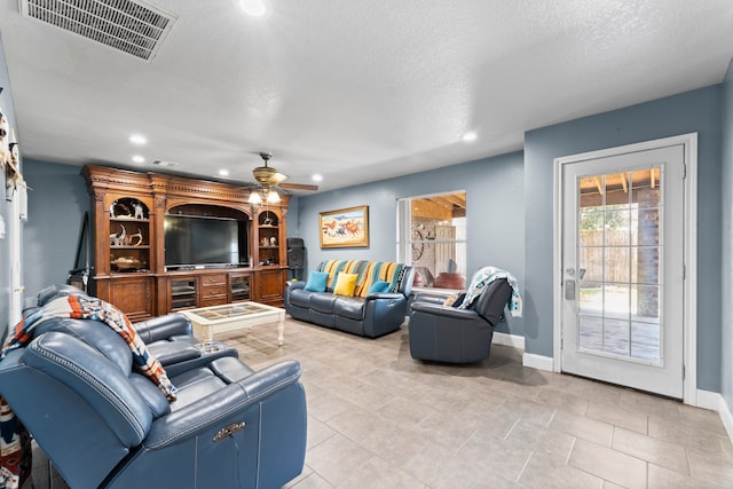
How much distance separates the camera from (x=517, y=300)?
3.32 m

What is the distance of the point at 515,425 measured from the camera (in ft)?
7.31

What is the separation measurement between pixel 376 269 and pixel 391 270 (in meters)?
0.29

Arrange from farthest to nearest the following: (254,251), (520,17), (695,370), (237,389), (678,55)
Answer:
1. (254,251)
2. (695,370)
3. (678,55)
4. (520,17)
5. (237,389)

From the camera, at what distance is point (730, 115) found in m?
2.19

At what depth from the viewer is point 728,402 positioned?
217 centimetres

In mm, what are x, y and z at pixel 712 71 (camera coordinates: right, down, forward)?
(2458, -1227, 2227)

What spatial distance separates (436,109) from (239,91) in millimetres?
1659

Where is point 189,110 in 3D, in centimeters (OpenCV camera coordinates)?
(-158, -119, 280)

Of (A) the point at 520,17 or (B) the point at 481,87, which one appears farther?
(B) the point at 481,87

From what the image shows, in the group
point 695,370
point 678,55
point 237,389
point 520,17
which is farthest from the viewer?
point 695,370

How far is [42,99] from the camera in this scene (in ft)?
8.34

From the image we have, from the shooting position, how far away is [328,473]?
70.2 inches

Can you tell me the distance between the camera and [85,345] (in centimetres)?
114

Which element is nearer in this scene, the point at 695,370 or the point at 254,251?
the point at 695,370

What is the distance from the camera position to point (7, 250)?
2174mm

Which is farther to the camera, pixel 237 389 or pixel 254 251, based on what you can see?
pixel 254 251

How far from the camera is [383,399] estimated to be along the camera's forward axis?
2629mm

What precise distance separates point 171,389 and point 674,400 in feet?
12.1

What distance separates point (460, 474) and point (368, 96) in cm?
267

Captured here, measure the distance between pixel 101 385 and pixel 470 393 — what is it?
8.47 ft

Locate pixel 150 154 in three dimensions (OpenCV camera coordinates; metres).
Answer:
(-2.83, -1.18, 4.11)

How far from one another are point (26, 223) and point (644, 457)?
6.99 metres
